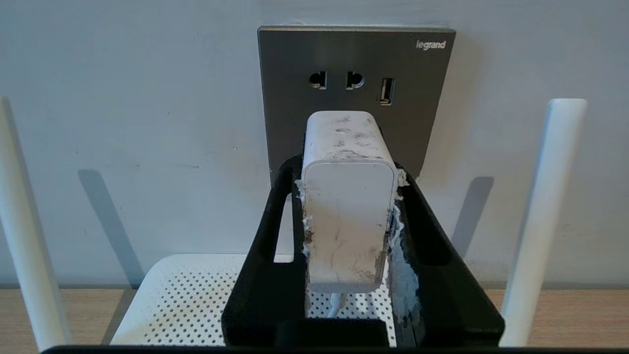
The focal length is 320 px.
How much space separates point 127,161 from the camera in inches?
7.46

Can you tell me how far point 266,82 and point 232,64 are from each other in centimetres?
2.0

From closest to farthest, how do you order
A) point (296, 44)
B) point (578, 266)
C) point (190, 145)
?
point (296, 44) → point (190, 145) → point (578, 266)

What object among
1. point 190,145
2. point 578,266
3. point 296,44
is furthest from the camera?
point 578,266

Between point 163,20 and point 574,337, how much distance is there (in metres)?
0.319

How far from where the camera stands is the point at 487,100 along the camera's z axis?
0.173 m

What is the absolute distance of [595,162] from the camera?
0.650ft

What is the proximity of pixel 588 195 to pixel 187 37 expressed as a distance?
0.265 meters

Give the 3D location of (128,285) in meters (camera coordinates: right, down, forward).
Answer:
(-0.149, 0.084, 0.255)

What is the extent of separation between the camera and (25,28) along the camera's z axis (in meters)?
0.148

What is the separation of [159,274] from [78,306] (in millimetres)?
67

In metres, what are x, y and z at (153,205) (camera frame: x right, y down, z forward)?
(-0.105, 0.016, 0.209)

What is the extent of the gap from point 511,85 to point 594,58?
40mm

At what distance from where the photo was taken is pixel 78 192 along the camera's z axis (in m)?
0.202

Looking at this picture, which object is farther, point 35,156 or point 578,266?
point 578,266

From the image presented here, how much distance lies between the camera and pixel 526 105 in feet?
0.576

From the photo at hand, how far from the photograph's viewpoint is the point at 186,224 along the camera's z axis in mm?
220

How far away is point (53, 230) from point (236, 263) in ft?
0.412

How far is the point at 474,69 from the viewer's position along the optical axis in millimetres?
163

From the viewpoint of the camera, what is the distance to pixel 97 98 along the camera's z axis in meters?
0.167

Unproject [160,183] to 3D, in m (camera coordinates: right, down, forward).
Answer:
(-0.095, 0.001, 0.199)

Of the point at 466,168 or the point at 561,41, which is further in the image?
the point at 466,168

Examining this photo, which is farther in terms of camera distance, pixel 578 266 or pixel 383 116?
pixel 578 266
